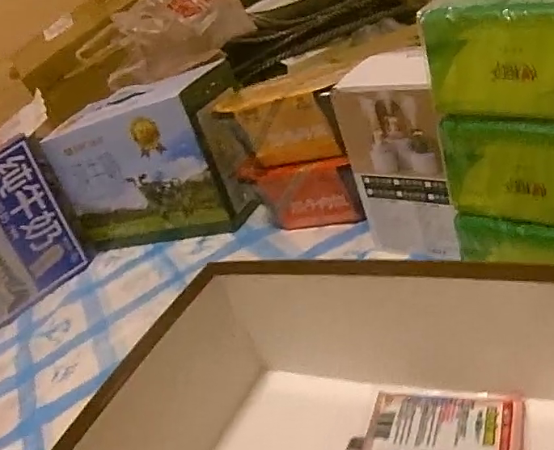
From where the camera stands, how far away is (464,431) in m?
0.368

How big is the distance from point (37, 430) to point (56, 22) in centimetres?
111.7

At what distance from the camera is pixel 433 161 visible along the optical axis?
51.3 centimetres

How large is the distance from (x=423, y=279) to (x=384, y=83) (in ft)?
0.705

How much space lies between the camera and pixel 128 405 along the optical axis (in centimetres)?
39.5

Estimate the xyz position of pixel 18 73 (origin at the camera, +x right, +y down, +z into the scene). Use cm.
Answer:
(-62.1, -38.0, 132.7)

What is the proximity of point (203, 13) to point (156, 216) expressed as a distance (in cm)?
57.2

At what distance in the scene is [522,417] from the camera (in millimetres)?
365

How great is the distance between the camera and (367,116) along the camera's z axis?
0.540 metres

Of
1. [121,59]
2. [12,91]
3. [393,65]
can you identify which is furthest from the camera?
[12,91]

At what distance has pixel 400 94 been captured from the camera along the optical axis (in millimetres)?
499

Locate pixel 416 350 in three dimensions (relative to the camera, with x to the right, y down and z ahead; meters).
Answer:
(0.097, 0.087, 0.407)

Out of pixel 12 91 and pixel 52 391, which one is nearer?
pixel 52 391

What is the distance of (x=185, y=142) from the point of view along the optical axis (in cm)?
75.0

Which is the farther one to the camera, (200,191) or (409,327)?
(200,191)

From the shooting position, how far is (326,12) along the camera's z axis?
4.163 ft

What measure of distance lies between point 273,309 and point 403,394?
118 millimetres

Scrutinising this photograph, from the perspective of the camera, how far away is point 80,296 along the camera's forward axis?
80.9cm

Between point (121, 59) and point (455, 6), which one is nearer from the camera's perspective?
point (455, 6)

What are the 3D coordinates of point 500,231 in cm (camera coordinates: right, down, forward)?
(17.3, 0.2, 45.2)

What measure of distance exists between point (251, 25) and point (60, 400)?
90.6 cm

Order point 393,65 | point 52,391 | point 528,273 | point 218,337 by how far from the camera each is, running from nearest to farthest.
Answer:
point 528,273 < point 218,337 < point 393,65 < point 52,391

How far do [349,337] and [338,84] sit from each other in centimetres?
24.8
